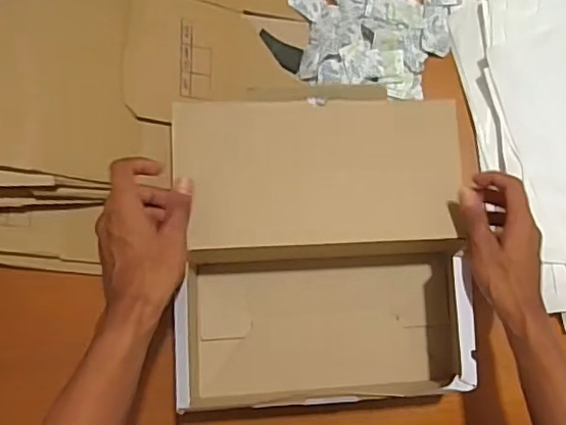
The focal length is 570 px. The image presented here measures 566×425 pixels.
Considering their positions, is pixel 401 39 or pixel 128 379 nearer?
pixel 128 379

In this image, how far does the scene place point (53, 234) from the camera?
65.6 centimetres

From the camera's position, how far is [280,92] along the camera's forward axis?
59.5cm

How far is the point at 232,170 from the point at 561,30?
0.41 metres

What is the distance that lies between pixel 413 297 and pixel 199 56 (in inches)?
13.68

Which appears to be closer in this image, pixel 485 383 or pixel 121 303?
pixel 121 303

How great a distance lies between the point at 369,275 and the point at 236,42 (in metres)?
0.29

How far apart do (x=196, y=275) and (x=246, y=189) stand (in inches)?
4.75

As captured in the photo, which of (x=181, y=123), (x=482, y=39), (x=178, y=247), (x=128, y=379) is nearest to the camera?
(x=128, y=379)

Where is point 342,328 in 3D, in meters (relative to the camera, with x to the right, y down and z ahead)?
(0.069, 0.132, 0.634)

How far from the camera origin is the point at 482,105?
2.156 feet

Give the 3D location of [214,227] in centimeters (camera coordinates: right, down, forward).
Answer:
(-6.3, 1.8, 58.7)

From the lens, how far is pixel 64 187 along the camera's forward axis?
2.038ft

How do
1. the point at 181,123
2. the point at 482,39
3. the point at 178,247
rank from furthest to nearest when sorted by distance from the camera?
1. the point at 482,39
2. the point at 181,123
3. the point at 178,247

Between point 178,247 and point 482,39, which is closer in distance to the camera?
point 178,247

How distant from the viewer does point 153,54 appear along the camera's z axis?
25.61 inches

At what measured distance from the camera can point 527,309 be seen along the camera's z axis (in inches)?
18.27

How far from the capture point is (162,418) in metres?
0.64

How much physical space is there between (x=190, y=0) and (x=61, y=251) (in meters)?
0.30

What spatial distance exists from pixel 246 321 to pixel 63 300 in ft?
0.73

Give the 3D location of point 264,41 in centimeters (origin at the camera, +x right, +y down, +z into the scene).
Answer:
(-1.4, -18.4, 68.1)

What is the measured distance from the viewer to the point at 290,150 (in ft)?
1.99

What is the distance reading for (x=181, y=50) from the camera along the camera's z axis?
0.66 metres
